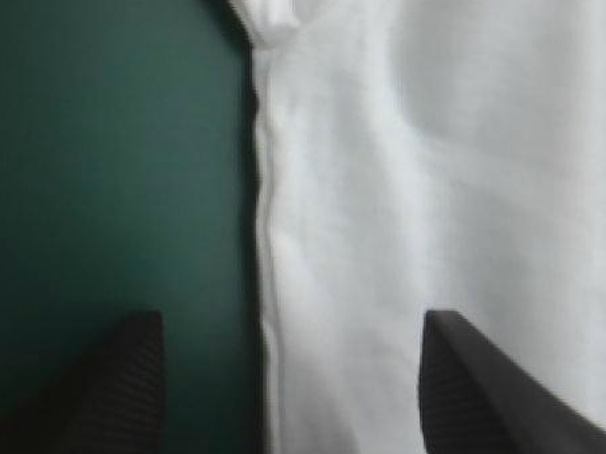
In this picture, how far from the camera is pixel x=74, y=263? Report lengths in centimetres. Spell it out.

Thirteen centimetres

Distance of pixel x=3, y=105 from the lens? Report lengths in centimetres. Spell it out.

Twelve centimetres

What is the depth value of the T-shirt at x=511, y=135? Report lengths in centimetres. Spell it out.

Sixteen centimetres

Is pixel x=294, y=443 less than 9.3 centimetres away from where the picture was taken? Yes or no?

No

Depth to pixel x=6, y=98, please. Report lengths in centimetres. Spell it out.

Twelve centimetres

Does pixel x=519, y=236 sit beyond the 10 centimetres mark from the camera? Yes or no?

Yes

